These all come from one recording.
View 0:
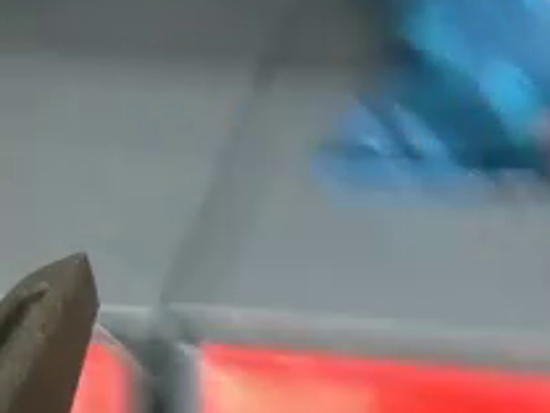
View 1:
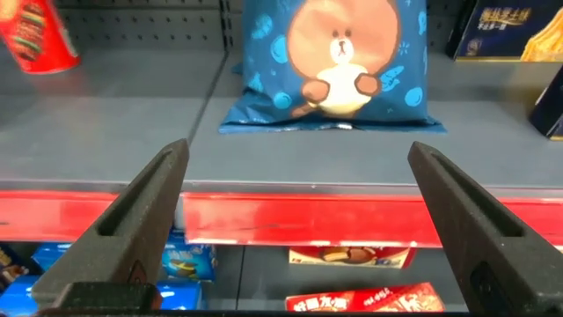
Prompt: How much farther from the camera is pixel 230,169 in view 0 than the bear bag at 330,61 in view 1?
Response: 5.4 centimeters.

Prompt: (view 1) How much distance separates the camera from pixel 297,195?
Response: 20.7 centimeters.

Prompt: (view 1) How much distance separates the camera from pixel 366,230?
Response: 20.9 centimeters.

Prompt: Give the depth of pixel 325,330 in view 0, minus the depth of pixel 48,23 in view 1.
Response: -12.2 centimeters.

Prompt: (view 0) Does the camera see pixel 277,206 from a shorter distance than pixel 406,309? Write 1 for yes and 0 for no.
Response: 0

